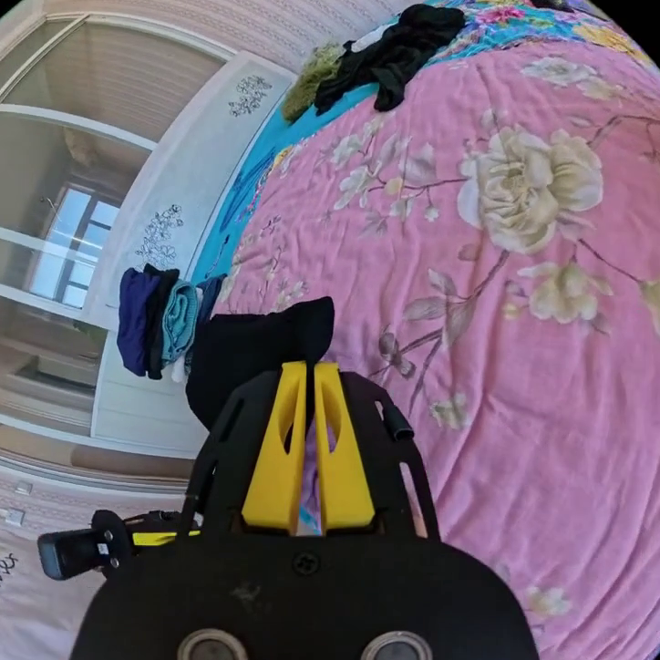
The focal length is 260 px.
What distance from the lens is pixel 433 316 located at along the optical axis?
23.3 cm

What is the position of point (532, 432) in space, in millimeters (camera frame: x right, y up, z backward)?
(147, -67, -140)

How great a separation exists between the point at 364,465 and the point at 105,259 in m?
1.44

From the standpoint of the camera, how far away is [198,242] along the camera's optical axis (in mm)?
1162

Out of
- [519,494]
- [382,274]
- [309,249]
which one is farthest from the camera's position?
[309,249]

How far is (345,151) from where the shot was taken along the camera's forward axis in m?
0.46

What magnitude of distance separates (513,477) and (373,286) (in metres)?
0.24

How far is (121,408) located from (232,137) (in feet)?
5.44

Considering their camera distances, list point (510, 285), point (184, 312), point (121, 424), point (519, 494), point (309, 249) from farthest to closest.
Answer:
point (121, 424), point (184, 312), point (309, 249), point (510, 285), point (519, 494)

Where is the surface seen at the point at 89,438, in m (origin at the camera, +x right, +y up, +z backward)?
(-1.428, -0.600, -0.999)

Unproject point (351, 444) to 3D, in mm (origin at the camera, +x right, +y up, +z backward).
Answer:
(7, -35, -73)

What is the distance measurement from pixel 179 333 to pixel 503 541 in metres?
0.82

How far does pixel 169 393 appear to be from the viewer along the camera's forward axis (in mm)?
1297

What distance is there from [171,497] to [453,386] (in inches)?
71.71

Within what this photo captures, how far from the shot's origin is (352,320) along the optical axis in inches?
12.08

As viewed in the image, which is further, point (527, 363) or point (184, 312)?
point (184, 312)

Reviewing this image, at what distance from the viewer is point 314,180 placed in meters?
0.51

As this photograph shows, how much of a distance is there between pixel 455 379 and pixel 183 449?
176.5cm

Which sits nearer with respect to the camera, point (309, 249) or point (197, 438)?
point (309, 249)

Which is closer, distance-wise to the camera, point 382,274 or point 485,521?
point 485,521

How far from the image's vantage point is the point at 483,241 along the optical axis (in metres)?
0.22

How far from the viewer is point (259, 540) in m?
0.04

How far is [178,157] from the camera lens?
3.322 feet
